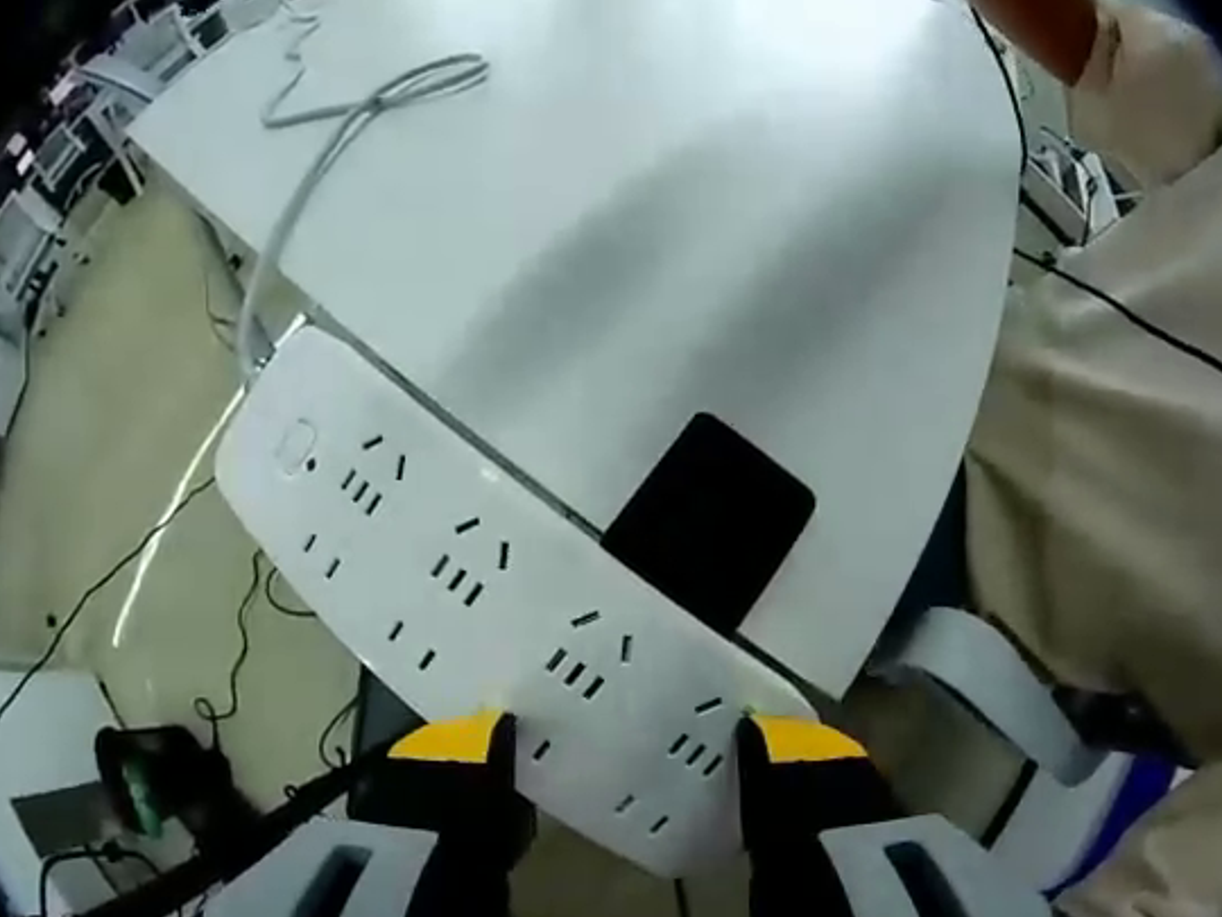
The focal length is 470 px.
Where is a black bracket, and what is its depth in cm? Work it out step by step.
Position in the image: (711, 521)
Opposite edges: (648, 475), (777, 568)
Apparent size = sqrt((777 - 648)^2 + (568 - 475)^2) = 159 px
Actual size: about 5.0 cm
Distance = focal length * actual size / apparent size = 470 * 5.0 / 159 = 14.8 cm
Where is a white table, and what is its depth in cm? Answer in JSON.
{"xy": [723, 207], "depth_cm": 17.3}
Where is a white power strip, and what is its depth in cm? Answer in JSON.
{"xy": [451, 553], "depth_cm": 12.7}
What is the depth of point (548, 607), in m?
0.12
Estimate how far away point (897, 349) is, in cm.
16.3
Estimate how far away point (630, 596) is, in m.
0.13
